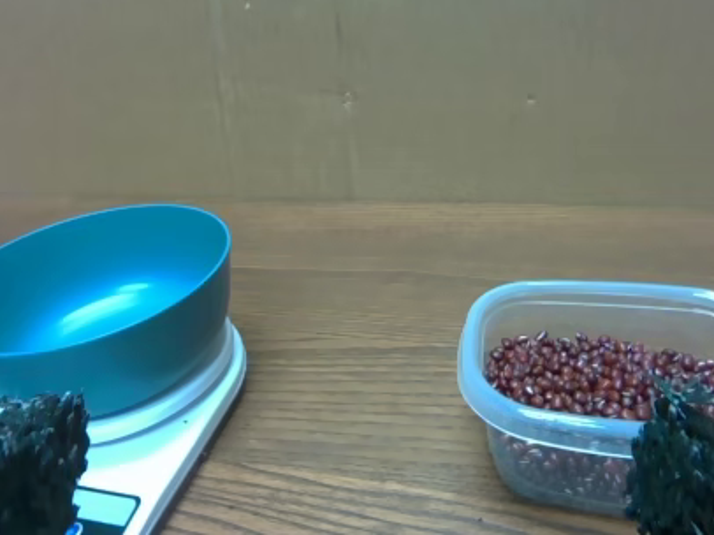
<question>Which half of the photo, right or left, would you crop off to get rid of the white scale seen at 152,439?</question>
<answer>Left</answer>
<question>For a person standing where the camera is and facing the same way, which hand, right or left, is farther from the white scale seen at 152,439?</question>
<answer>Right</answer>
